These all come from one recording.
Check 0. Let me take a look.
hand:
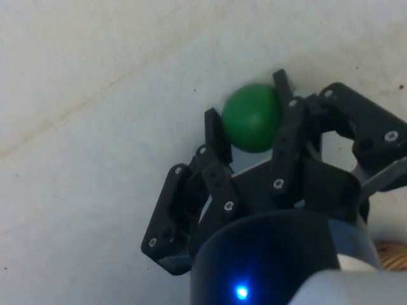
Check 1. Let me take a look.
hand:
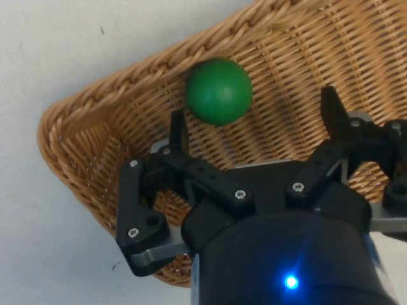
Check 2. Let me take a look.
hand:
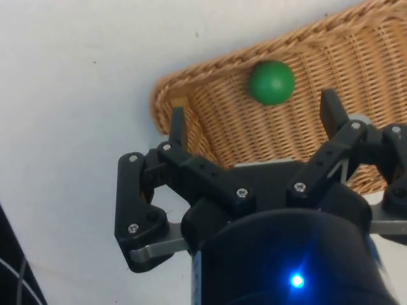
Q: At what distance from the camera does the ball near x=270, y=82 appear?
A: 36.0 cm
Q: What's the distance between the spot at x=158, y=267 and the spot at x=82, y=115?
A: 26.0 cm
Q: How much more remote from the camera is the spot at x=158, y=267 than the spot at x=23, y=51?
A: 17.0 cm
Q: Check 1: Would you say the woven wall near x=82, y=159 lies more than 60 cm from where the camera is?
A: no
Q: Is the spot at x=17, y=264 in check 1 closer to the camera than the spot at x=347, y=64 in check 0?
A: no
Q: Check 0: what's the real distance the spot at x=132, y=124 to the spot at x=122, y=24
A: 7.0 cm
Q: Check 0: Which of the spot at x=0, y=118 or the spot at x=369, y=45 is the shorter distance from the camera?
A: the spot at x=369, y=45
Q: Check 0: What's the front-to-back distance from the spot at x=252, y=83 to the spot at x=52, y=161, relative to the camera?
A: 5.8 cm
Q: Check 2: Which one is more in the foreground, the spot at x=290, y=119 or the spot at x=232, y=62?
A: the spot at x=232, y=62
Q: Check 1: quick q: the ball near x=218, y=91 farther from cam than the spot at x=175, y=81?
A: no
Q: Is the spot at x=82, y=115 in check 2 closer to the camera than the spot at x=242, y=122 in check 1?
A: no
